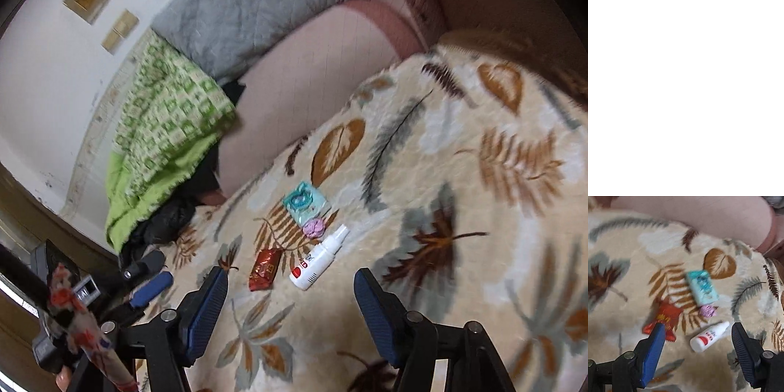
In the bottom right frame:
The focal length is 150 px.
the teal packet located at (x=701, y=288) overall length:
0.08m
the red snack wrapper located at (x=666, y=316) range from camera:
0.23m
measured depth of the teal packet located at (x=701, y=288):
0.31m
